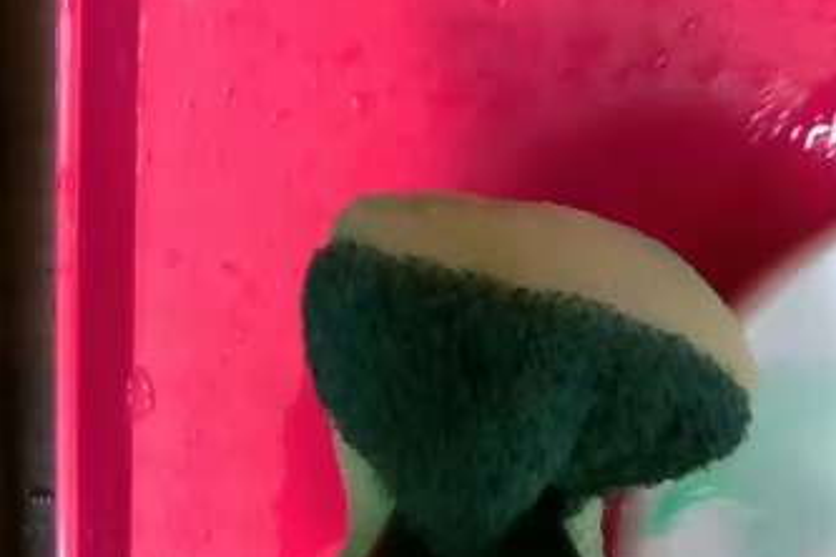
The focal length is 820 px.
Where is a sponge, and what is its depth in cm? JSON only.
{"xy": [523, 347], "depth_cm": 7.9}
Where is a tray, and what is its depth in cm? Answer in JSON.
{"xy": [696, 11], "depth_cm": 20.9}
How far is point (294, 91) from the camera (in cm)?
18.2
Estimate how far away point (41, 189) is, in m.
0.171
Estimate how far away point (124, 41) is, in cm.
16.6
